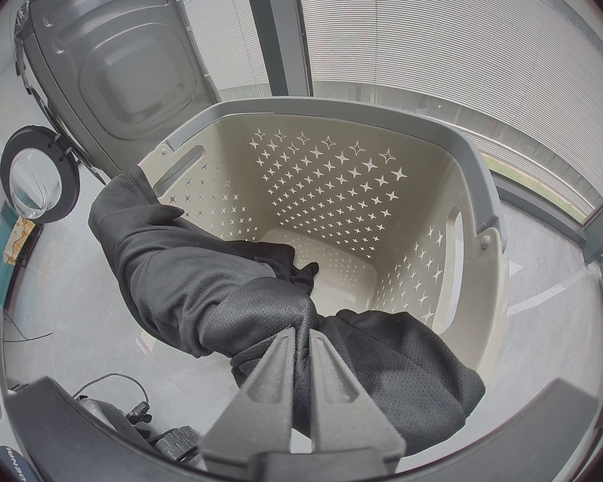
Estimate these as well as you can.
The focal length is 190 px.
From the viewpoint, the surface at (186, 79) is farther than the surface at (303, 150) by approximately eight centimetres.
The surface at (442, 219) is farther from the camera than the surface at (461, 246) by four centimetres.
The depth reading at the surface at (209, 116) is twenty-four centimetres.
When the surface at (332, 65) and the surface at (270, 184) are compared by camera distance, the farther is the surface at (332, 65).
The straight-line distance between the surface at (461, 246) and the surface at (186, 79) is sixty-six centimetres.
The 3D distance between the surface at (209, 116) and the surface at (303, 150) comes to seventeen centimetres.
